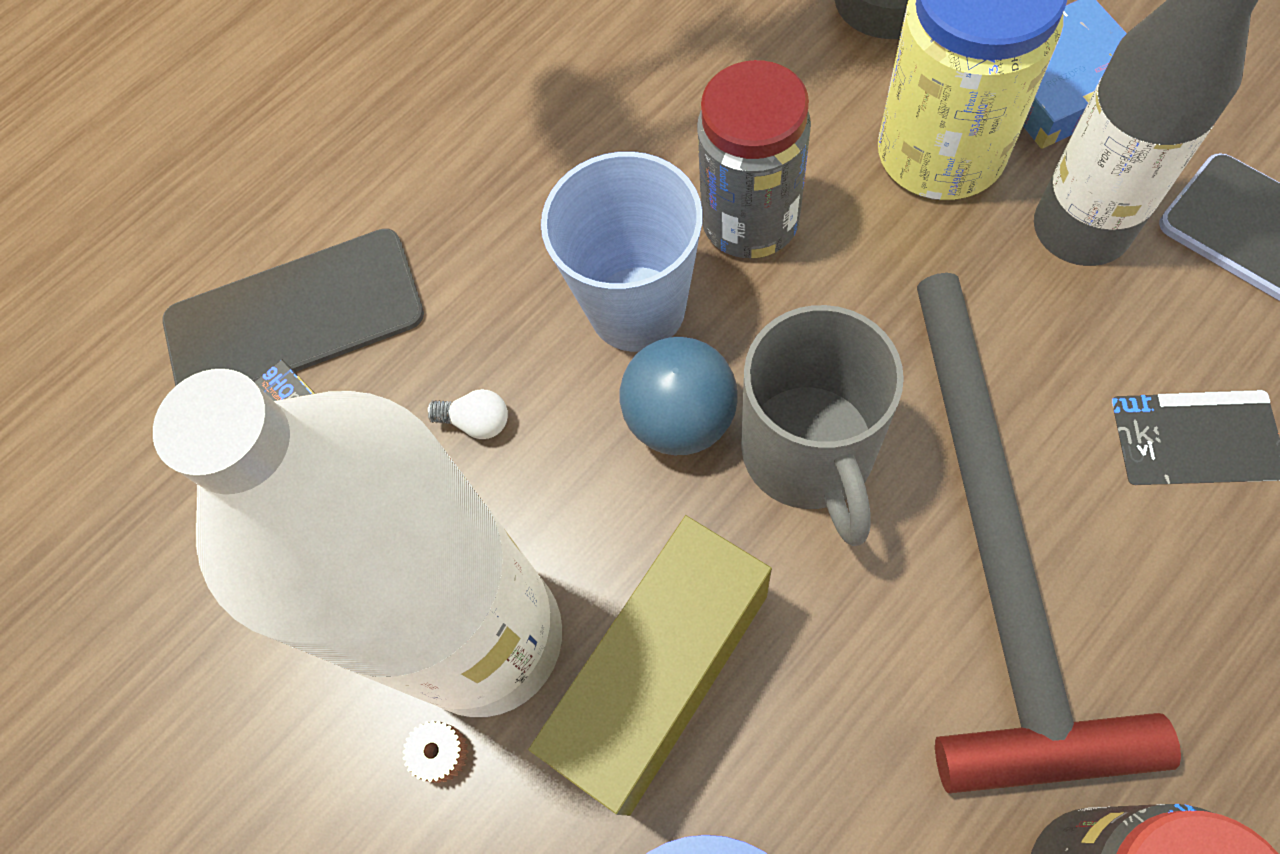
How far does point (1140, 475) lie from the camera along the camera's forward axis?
0.544 meters

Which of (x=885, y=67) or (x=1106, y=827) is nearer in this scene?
(x=1106, y=827)

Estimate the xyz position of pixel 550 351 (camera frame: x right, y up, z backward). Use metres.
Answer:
(-0.056, 0.047, -0.605)

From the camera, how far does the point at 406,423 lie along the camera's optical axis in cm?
32.7

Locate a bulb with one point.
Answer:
(472, 413)

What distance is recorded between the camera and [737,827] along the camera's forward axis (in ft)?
1.619

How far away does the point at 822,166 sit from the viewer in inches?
25.20

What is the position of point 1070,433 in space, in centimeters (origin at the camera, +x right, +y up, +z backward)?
(24.6, -0.4, -55.7)

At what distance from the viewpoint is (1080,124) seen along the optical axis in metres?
0.531

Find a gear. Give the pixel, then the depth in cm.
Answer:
(425, 749), 50.6 cm

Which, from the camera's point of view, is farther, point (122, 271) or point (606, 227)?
point (122, 271)

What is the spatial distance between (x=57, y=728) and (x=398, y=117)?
43.9cm

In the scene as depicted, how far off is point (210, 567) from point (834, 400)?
14.54 inches

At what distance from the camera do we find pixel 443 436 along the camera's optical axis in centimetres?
58.9

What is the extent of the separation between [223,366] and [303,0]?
0.310 meters

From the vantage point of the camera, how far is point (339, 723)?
53.0cm

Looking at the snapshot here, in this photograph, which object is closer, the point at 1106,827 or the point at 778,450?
the point at 1106,827

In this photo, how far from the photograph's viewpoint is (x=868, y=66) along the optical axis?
0.668 meters

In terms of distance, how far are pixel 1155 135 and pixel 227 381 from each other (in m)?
0.451
